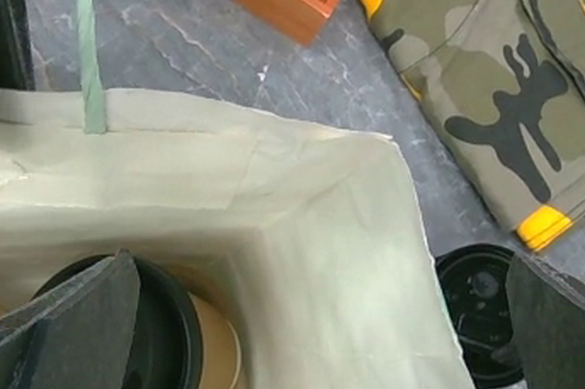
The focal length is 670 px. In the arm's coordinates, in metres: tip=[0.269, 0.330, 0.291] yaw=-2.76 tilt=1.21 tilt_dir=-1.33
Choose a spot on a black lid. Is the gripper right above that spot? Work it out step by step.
Black lid: pixel (471, 272)
Going straight down, the gripper lands at: (199, 333)
Error right in the picture ≈ 0.190 m
Error up in the picture ≈ 0.053 m
Picture right, in the arm's axes = (cos(yaw), sin(yaw)) = (cos(-2.76), sin(-2.76)) = (-0.928, -0.372)
Picture up, in the arm's axes = (-sin(yaw), cos(yaw)) = (0.372, -0.928)
Move = error right × picture right + error up × picture up = 0.190 × (-0.928, -0.372) + 0.053 × (0.372, -0.928) = (-0.157, -0.120) m
Goal = tip + move = (0.269, 0.330) + (-0.157, -0.120) = (0.112, 0.210) m
Length of the move = √((-0.157)² + (-0.120)²) = 0.198 m
Lined up (within 0.02 m)? 0.198 ≥ 0.02, so no
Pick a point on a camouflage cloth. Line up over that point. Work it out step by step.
Camouflage cloth: pixel (546, 43)
Going straight down, the gripper lands at: (199, 333)
Error right in the picture ≈ 0.269 m
Error up in the picture ≈ 0.235 m
Picture right, in the arm's axes = (cos(yaw), sin(yaw)) = (cos(-2.76), sin(-2.76)) = (-0.928, -0.372)
Picture up, in the arm's axes = (-sin(yaw), cos(yaw)) = (0.372, -0.928)
Move = error right × picture right + error up × picture up = 0.269 × (-0.928, -0.372) + 0.235 × (0.372, -0.928) = (-0.162, -0.318) m
Goal = tip + move = (0.269, 0.330) + (-0.162, -0.318) = (0.107, 0.012) m
Length of the move = √((-0.162)² + (-0.318)²) = 0.357 m
Lined up before the move (within 0.02 m)? 0.357 ≥ 0.02, so no
